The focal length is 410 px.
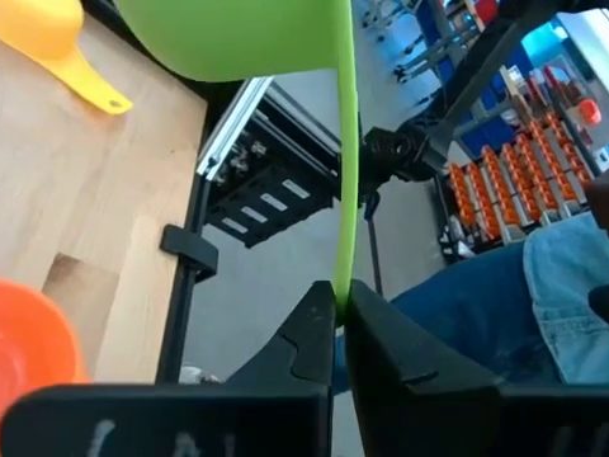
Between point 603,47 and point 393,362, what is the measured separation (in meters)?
4.607

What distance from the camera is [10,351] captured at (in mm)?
230

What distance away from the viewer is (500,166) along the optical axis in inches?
137.51

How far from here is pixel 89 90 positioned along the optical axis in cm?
35.4

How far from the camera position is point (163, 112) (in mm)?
420

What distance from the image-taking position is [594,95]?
3330 mm

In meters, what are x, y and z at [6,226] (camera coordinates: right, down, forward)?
(-0.194, -0.001, 0.263)

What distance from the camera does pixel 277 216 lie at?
0.637 m

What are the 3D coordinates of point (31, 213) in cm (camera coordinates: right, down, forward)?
(-18.7, -1.0, 27.7)

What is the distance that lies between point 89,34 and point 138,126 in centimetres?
10.1

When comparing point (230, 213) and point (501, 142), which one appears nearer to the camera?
point (230, 213)

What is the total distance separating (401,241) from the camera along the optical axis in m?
2.893

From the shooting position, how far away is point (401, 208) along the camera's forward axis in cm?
316.0

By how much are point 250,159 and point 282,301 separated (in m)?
1.208

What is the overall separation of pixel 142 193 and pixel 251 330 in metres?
1.232

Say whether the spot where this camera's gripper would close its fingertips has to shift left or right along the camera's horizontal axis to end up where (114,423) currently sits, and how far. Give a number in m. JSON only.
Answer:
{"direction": "left", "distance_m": 0.026}

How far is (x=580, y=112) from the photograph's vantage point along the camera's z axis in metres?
3.324

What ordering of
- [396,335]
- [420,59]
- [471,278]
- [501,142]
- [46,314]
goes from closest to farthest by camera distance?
[396,335] → [46,314] → [471,278] → [501,142] → [420,59]

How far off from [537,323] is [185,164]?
0.561 metres

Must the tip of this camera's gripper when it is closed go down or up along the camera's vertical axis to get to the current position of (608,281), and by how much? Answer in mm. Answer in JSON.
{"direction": "down", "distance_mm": 53}

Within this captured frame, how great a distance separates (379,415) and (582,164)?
12.213 ft

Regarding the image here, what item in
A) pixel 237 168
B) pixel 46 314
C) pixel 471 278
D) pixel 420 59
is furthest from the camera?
pixel 420 59

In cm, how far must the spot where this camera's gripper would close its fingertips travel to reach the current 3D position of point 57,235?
25.4

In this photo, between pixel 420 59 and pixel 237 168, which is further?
pixel 420 59

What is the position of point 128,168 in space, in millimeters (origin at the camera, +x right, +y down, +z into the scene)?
(-154, -53, 358)

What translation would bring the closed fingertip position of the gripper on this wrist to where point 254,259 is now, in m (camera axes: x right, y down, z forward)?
(-0.216, 0.108, 1.583)
